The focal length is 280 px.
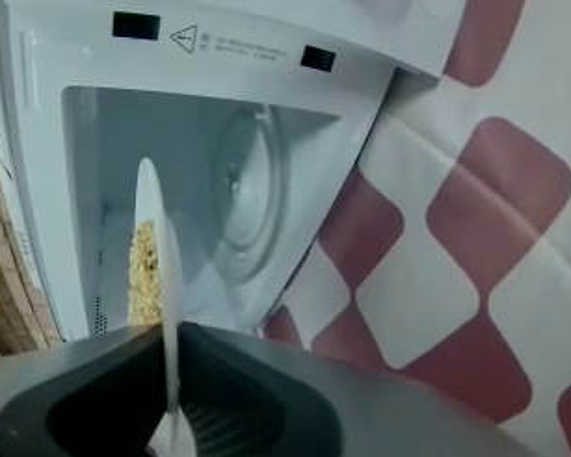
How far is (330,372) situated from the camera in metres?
0.081

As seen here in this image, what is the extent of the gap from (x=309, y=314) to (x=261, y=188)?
0.141 metres

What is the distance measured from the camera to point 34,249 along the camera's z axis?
147 mm

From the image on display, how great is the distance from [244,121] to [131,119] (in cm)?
17.9

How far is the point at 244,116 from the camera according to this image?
32.0 centimetres

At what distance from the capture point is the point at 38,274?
161mm

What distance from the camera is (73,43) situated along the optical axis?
86 mm

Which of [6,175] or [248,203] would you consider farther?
[248,203]

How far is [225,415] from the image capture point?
0.278 ft

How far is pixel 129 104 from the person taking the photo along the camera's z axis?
0.329m

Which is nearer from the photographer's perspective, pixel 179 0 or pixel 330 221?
pixel 179 0

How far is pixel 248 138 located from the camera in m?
0.311

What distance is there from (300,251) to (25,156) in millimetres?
241

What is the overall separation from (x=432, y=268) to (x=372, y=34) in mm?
146

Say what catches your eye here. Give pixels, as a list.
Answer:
- plate [168, 261]

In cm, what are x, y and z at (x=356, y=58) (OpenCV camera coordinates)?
(5.0, -10.3, 16.5)

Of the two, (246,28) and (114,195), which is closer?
(246,28)

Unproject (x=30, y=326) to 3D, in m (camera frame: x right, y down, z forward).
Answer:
(-0.854, 0.393, 0.705)
